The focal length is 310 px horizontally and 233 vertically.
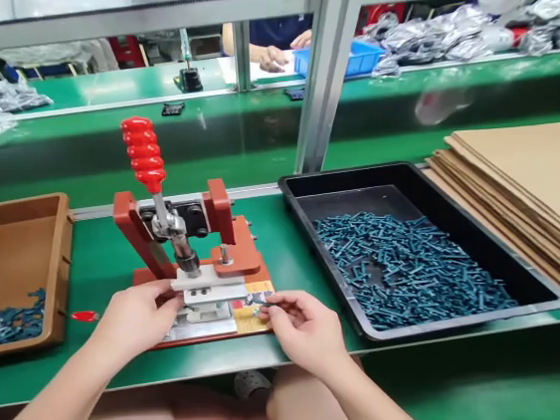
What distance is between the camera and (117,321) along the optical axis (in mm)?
273

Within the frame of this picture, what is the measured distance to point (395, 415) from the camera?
0.970 ft

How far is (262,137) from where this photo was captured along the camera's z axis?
122.1cm

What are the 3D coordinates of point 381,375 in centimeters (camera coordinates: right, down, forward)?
(34.6, 74.9, 102.4)

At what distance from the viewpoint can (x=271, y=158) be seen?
1.248 meters

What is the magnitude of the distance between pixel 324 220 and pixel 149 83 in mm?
3515

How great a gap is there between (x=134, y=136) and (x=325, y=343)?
1.027 ft

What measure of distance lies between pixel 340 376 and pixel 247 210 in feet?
1.257

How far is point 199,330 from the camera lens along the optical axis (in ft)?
1.221

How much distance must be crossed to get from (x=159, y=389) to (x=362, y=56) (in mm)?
1346

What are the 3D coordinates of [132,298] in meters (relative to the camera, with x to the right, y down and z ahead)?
(-0.155, 0.123, 0.294)

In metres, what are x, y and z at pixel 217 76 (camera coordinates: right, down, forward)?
(-0.231, -0.611, 1.184)

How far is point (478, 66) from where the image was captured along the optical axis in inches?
50.44

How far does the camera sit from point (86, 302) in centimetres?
42.0

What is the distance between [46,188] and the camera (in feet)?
3.219

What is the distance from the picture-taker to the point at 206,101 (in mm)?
1131
